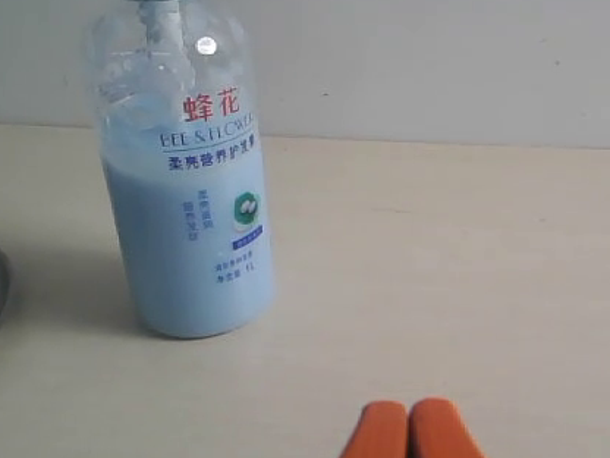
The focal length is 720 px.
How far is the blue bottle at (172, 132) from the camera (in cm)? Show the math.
Real size ≈ 8.0 cm
Edge pixels: (100, 144), (256, 120)
Apparent size = √((256 - 100)² + (144 - 120)²) = 158 px
Distance from the camera = focal length · real size / apparent size = 720 · 8.0 / 158 = 36.5 cm
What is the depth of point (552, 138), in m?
0.67
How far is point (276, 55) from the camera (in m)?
0.65
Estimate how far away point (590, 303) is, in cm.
46.5
